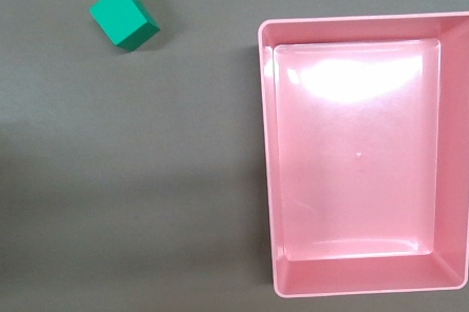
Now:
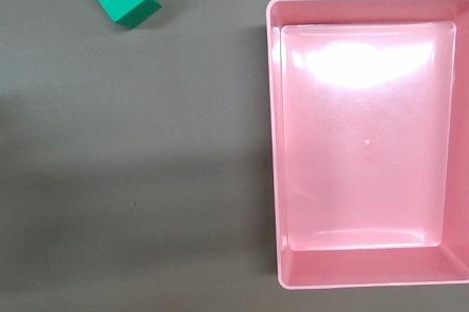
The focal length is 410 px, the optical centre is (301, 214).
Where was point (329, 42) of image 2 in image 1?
[319, 60]
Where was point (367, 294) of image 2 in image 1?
[362, 302]
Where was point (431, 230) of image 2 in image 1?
[423, 238]
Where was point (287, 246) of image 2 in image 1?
[283, 256]
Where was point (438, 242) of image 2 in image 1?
[430, 250]
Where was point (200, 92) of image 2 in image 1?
[197, 109]
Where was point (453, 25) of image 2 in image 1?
[438, 42]
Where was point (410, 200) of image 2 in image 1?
[401, 210]
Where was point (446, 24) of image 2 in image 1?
[431, 42]
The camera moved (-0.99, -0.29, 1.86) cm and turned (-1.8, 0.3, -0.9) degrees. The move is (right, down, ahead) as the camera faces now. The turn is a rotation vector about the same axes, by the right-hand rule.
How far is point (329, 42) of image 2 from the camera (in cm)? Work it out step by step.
Same point in image 1: (319, 60)
Lens distortion: small
With the camera's turn undone = (319, 60) rotated by (1.8, -0.3, 0.9) degrees = (320, 45)
Shift in x = 320 - 329 = -9 px, too small to triangulate
Estimated depth ≈ 50.7 cm
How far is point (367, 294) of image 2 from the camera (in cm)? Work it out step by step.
Same point in image 1: (362, 302)
Lens distortion: small
With the camera's turn undone = (362, 302) rotated by (1.8, -0.3, 0.9) degrees = (358, 289)
Shift in x = 358 - 367 = -9 px, too small to triangulate
Estimated depth ≈ 61.1 cm
